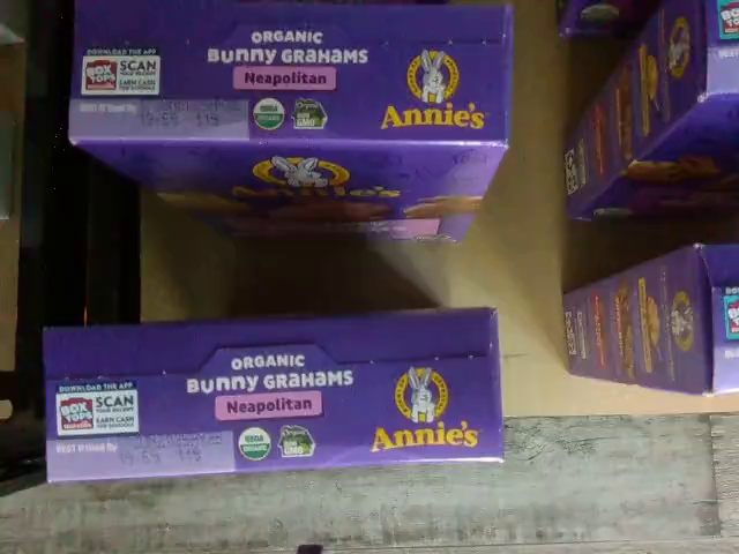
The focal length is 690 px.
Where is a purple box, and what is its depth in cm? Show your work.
Pixel: (381, 389)
Opposite edges: (47, 404), (499, 384)
Size in pixels = √((499 − 47)² + (404 − 384)²) = 452 px
Physical size ≈ 13.5 cm
Depth = focal length × physical size ÷ size in pixels = 690 × 13.5 ÷ 452 = 20.6 cm
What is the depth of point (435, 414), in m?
0.20
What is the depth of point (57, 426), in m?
0.21
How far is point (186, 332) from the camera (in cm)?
20.9
